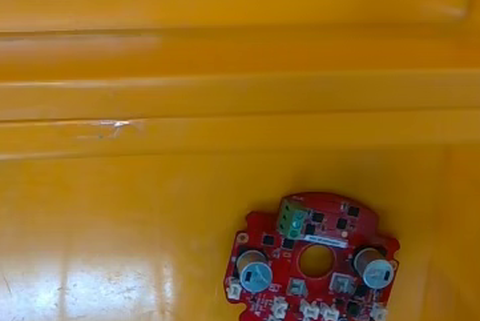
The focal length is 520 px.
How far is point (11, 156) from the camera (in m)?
0.190
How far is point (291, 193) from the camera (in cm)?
27.1
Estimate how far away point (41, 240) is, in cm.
27.4
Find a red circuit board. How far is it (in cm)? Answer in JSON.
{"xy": [310, 272], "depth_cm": 28.0}
